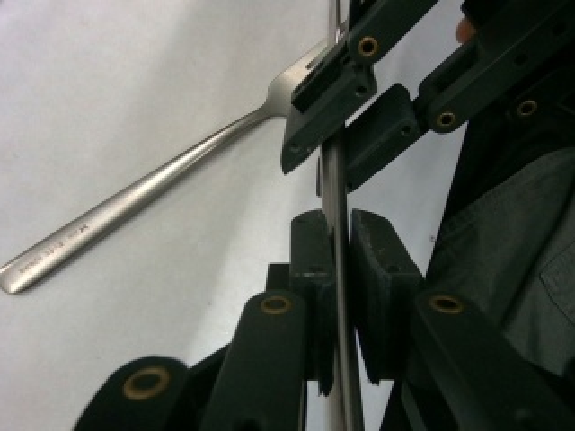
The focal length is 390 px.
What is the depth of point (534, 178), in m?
0.25
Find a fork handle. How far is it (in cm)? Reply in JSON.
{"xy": [87, 228], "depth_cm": 15.8}
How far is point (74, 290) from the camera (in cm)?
15.5
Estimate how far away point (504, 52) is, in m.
0.10
